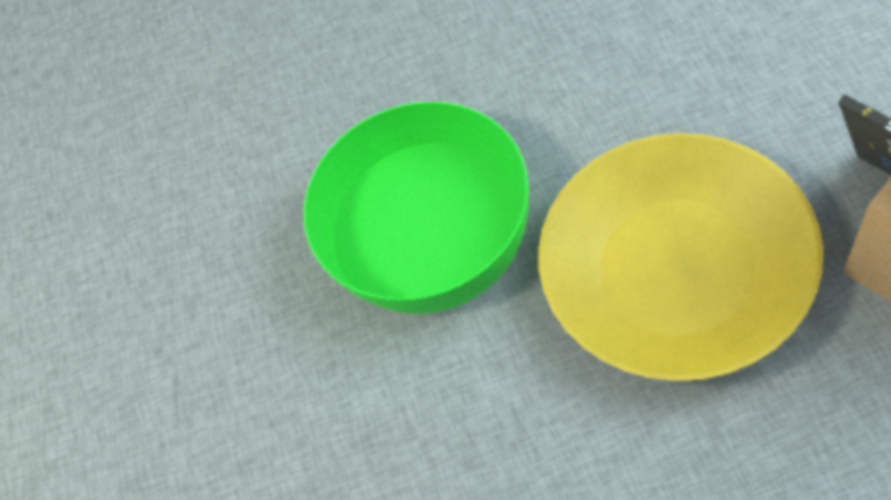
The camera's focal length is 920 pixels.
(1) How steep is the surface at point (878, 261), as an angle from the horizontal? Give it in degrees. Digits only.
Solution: 90
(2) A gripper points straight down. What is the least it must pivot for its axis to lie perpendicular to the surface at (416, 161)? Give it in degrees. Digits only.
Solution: 0
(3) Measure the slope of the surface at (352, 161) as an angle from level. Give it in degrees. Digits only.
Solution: 77
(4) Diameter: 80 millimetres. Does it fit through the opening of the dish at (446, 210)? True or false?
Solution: True
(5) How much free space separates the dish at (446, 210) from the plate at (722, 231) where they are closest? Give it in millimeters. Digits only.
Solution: 12
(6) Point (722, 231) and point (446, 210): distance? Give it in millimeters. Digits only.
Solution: 180
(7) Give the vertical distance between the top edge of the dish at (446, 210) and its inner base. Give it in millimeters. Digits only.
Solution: 36
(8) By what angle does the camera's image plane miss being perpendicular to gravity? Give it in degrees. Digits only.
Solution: 31
